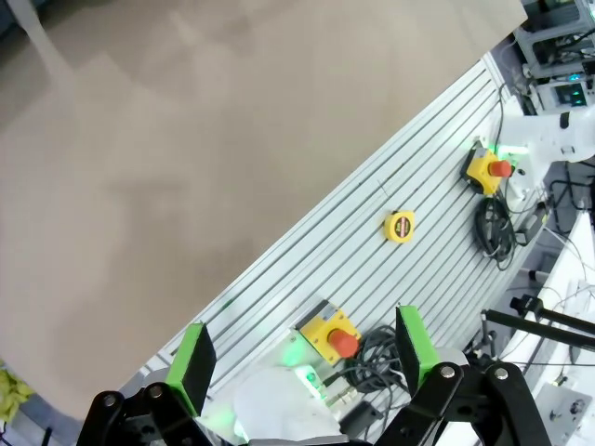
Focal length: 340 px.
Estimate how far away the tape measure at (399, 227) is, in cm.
62.5
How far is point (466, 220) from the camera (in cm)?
72.3
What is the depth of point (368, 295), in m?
0.63
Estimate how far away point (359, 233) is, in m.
0.61
